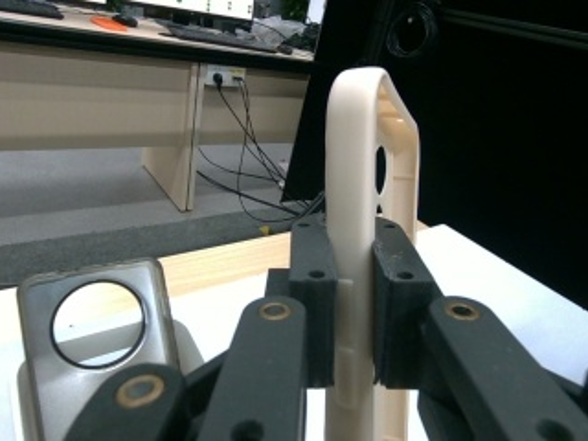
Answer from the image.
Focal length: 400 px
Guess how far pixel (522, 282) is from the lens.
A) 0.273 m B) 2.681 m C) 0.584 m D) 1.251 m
C) 0.584 m
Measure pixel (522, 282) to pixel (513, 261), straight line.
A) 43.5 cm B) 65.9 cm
B) 65.9 cm
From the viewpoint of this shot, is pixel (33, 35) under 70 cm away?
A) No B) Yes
A) No
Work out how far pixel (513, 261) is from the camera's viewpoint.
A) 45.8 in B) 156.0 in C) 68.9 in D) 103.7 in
A) 45.8 in
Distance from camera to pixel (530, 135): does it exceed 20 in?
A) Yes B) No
A) Yes
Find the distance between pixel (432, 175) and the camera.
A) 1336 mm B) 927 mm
A) 1336 mm
